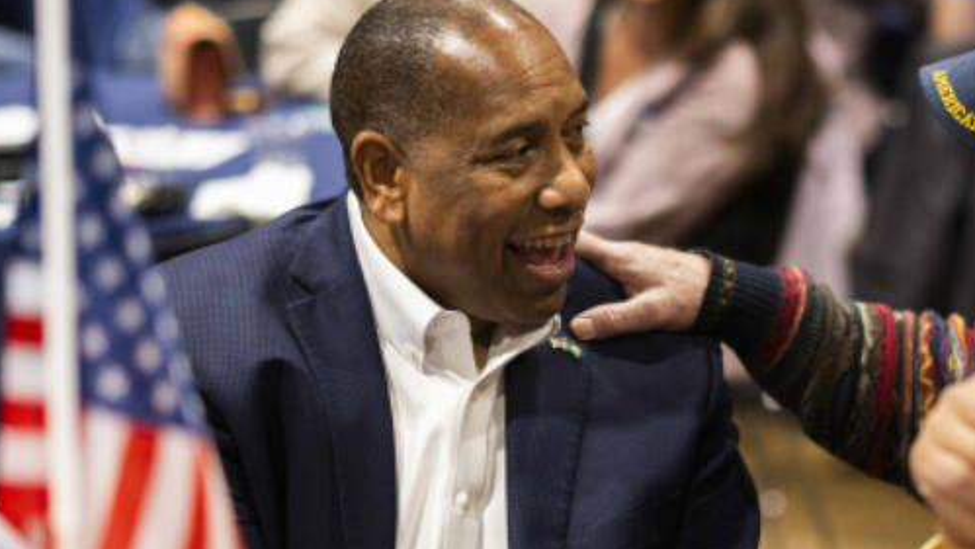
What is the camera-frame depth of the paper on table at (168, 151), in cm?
502.3
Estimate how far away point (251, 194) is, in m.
4.566
